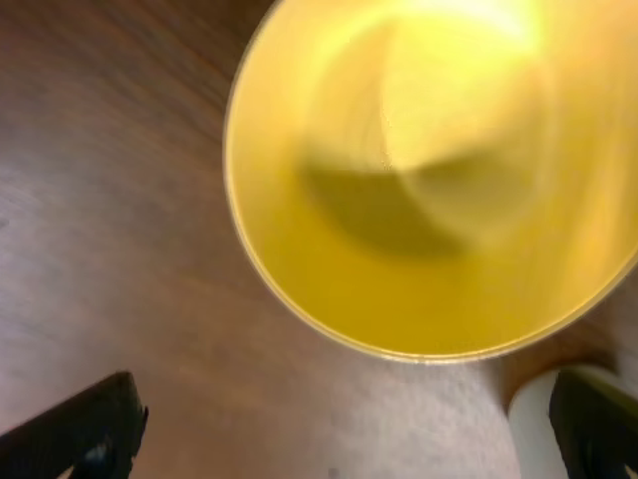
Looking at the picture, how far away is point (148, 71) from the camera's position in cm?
15.2

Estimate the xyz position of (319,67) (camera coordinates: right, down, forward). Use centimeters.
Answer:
(0.0, -5.8, 14.5)

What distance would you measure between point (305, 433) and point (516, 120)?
6.85 inches

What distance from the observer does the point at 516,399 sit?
0.650 ft

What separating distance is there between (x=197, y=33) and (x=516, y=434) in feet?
0.692

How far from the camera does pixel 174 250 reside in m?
0.179

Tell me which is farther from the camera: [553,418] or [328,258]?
[328,258]

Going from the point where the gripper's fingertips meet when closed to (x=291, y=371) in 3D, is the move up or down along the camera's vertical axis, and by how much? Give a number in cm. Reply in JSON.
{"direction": "down", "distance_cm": 2.7}

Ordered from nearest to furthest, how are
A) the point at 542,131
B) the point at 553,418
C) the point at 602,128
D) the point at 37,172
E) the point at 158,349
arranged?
the point at 553,418
the point at 602,128
the point at 542,131
the point at 37,172
the point at 158,349

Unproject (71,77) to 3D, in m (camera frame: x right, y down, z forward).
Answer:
(-0.085, -0.056, 0.155)

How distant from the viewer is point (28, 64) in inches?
6.05

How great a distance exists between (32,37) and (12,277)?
9.8 cm

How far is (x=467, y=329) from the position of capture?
0.140 meters

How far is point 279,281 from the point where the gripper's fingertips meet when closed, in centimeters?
4.5

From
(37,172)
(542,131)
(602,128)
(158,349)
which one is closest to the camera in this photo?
(602,128)

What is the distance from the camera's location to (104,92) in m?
0.156

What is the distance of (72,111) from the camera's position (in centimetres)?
15.9

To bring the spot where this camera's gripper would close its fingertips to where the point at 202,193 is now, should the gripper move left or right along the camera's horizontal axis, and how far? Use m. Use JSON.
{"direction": "left", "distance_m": 0.050}

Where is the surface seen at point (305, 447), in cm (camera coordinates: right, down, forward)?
(-0.7, 10.7, 22.1)

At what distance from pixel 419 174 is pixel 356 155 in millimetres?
24

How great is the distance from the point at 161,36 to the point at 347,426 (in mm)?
186

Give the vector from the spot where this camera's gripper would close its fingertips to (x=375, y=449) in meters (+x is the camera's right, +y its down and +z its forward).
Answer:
(0.023, 0.074, 0.125)

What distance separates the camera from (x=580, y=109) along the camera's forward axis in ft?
0.442

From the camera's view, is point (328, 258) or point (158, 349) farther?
point (158, 349)

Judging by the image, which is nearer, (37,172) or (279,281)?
(279,281)

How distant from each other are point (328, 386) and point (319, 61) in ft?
0.466

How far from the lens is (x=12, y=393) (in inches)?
8.55
